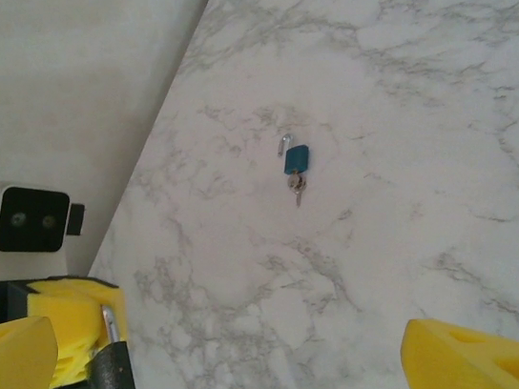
State the lateral offset of the blue padlock with respect to the gripper tips.
right: 65 mm
How far forward must the end effector still travel before its fingertips draw even with the blue padlock?
277 mm
